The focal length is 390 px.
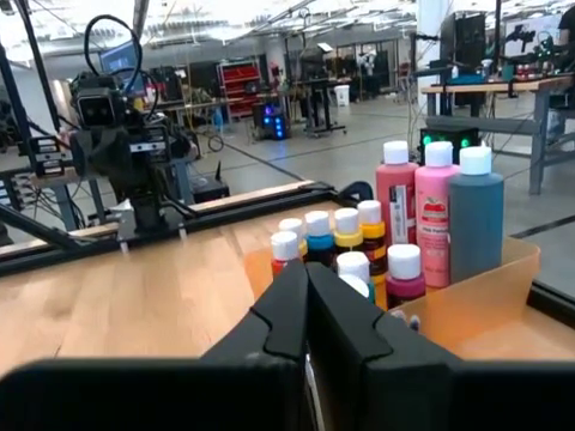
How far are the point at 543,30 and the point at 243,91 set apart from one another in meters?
3.179

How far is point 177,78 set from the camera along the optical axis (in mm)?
4696

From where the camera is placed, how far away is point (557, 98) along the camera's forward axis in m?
3.292

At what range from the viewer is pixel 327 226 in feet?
1.455

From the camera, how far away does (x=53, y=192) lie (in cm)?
191.4

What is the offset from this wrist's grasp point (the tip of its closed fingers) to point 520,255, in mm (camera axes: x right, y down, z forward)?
(220, 21, 275)

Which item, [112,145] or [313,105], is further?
[313,105]

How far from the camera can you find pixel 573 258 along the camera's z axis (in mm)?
2080

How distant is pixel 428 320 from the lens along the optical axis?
1.114 feet

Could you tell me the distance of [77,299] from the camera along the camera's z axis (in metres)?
0.537

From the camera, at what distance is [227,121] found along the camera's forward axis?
4.991m

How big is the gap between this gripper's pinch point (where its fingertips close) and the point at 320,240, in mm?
333

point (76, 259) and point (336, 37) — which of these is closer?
point (76, 259)

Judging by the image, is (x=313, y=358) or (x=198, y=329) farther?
(x=198, y=329)

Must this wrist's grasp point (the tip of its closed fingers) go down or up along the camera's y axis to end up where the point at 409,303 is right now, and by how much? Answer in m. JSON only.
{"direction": "down", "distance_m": 0.055}

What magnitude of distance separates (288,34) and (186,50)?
130.4 centimetres

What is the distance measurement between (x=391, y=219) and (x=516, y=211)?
2708 mm

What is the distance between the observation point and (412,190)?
1.478ft

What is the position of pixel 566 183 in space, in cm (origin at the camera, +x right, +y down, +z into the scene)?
(216.9, -24.7, 309.8)

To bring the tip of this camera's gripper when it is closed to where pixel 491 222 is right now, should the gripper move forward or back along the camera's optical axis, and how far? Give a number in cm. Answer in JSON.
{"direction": "forward", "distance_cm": 26.9}

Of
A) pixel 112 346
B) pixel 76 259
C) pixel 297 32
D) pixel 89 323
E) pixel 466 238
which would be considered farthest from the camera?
pixel 297 32

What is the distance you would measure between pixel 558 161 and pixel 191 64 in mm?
3959

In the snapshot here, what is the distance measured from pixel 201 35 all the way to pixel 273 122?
53.96 inches

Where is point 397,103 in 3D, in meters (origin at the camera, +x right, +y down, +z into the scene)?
(1.447, -1.483, 5.195)

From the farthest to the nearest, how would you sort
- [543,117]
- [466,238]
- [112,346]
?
[543,117] > [112,346] > [466,238]

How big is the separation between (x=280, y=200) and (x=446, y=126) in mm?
3187

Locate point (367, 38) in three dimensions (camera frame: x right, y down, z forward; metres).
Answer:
(1.030, -2.291, 5.059)
